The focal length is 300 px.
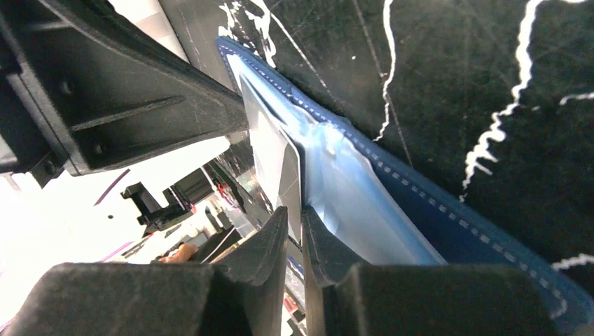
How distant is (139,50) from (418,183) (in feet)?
0.404

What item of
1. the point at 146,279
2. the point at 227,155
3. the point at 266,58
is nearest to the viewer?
the point at 146,279

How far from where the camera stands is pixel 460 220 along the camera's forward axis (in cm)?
7.8

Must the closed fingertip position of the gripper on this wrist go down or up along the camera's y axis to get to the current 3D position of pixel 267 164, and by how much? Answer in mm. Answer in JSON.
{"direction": "up", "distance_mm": 23}

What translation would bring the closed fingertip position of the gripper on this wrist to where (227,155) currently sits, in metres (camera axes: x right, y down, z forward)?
(-0.076, -0.036, 0.188)

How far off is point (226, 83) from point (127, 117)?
0.203 ft

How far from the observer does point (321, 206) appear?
127 millimetres

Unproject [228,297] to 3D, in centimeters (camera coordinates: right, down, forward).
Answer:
(-1.1, 2.0, 4.7)

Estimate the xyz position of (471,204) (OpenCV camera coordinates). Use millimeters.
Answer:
(44, 8, 76)

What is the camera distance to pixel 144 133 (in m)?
0.149

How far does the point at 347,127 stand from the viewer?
0.098 meters

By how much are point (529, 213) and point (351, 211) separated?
2.16 inches

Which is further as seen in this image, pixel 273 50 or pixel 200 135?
pixel 200 135

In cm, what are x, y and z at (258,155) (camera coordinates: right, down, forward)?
(-2.1, -0.9, 16.4)

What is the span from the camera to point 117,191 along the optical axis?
428 millimetres

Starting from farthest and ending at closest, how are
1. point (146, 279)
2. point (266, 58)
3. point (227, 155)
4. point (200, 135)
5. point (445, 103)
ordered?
point (227, 155), point (200, 135), point (266, 58), point (445, 103), point (146, 279)

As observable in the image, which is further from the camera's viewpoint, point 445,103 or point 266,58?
point 266,58

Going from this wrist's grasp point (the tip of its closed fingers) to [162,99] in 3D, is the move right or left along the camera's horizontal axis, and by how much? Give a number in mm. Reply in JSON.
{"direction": "left", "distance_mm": 62}

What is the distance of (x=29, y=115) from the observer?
0.122 m

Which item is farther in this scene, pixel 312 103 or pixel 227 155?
pixel 227 155

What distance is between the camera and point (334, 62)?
8.8cm

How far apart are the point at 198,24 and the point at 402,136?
0.445ft

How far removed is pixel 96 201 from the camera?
41.0cm

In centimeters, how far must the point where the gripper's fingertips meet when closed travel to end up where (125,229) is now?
37.9

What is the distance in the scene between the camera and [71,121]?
12.8 centimetres

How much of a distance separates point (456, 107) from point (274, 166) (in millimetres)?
97

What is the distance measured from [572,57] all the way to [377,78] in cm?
3.9
